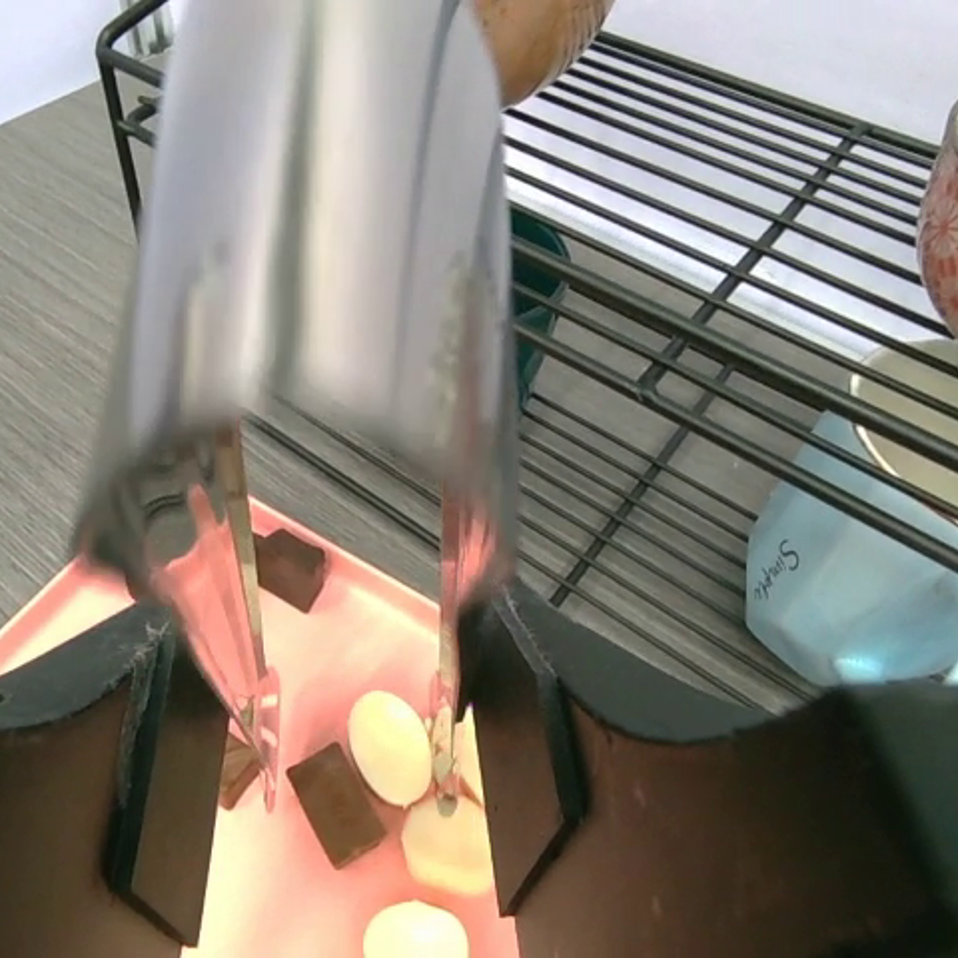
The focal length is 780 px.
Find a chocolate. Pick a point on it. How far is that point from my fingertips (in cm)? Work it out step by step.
Where the fingertips would meet: at (351, 572), depth ≈ 14.9 cm
Chocolate: at (330, 789), depth ≈ 26.6 cm
Ahead = object depth − fingertip depth = 26.6 − 14.9 = 11.7 cm
Right of the fingertips ≈ -1.0 cm
Down from the fingertips ≈ 8.8 cm
Distance = √(ahead² + right² + down²) = √(11.7² + (-1.0)² + 8.8²) = 14.7 cm
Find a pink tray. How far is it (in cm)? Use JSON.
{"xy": [280, 903], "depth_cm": 25.4}
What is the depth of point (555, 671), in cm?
8.8
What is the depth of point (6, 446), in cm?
37.0
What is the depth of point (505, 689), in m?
0.107
